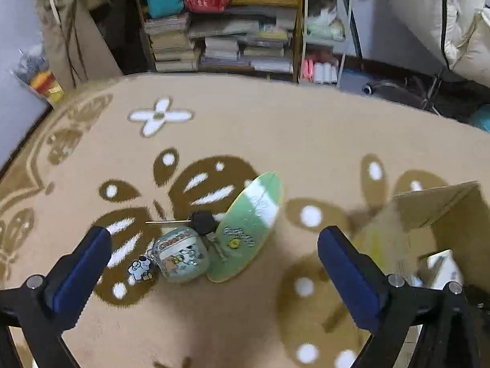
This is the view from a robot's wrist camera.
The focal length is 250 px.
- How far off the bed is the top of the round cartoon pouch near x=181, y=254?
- 1 in.
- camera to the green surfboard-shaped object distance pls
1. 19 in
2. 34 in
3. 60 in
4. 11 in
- 4.
